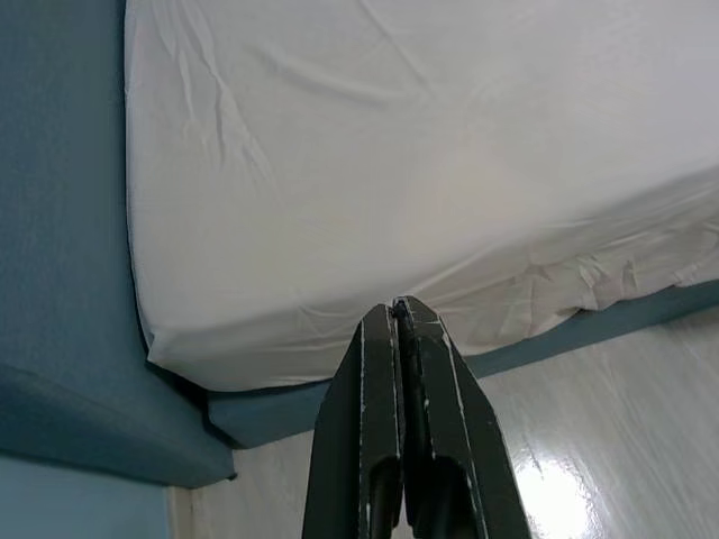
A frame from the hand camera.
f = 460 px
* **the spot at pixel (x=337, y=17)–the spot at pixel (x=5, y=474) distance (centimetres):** 73.4
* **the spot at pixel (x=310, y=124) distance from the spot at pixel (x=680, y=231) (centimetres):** 47.2
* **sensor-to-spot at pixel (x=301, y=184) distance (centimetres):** 54.9
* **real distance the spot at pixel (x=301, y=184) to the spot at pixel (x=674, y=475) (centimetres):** 74.4
